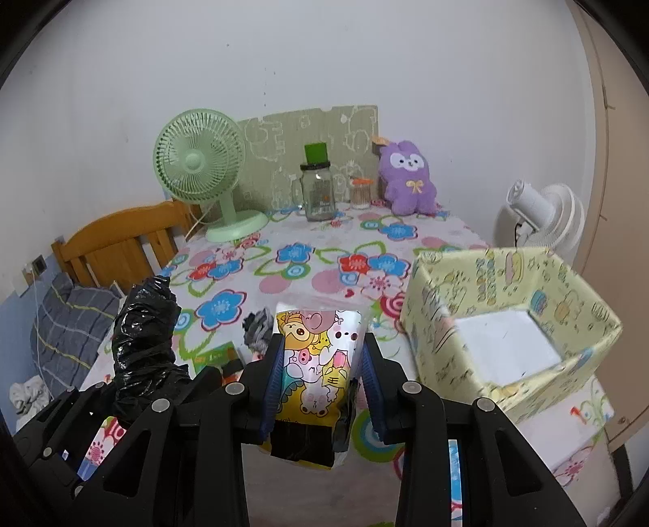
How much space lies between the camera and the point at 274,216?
2.200ft

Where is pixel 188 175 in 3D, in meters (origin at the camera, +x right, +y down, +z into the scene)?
(-0.277, -0.211, 0.431)

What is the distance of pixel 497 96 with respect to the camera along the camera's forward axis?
0.48 meters

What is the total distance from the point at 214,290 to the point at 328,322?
1.106 feet

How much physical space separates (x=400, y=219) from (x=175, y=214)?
65.3 cm

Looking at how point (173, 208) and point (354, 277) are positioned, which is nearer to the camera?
point (354, 277)

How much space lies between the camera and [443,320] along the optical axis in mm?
158

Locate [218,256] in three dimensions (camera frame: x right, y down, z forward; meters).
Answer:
(-0.221, -0.045, 0.501)

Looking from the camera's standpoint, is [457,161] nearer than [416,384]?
No

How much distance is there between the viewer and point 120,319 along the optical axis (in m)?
0.11

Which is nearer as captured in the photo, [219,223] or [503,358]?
[503,358]

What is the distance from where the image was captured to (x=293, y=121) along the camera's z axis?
0.58m

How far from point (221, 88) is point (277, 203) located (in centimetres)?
39.6

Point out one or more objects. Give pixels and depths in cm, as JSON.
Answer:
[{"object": "cartoon packet", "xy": [316, 365], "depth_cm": 10.4}, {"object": "box", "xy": [507, 320], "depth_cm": 24.5}]

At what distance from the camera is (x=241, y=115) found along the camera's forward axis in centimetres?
55.8

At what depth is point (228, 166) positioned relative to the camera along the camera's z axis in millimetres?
450

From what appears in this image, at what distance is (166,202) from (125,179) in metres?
0.21

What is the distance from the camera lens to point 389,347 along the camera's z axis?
0.860 ft
